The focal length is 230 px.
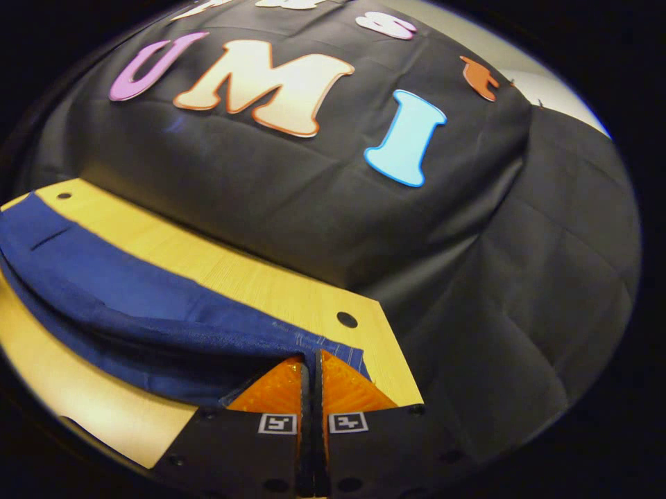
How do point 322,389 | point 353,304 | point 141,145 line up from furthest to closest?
point 353,304, point 141,145, point 322,389

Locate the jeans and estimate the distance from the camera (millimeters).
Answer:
[130,291], 200 millimeters

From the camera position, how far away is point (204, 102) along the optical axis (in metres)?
0.276

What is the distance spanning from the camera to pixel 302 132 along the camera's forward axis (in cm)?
35.1

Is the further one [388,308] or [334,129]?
[388,308]

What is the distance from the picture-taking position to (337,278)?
57.6cm

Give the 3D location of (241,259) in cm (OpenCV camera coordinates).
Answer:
(-21.0, 2.6, 47.5)

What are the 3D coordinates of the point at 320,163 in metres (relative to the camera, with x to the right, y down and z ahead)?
(-0.021, -0.186, 0.390)

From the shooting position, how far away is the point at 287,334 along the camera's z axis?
31.5 cm

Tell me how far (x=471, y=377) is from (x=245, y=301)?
0.662 m

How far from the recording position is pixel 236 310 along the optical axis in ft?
0.994

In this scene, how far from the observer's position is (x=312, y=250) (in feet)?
1.658

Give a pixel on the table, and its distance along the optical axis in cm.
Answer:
(256, 284), 42.9 cm

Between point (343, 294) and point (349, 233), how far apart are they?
0.657 ft

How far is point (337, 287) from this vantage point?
1.971ft

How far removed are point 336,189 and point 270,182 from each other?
0.129 metres

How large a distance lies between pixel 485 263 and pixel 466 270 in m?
0.077

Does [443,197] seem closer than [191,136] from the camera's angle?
No

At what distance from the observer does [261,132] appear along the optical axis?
13.31 inches
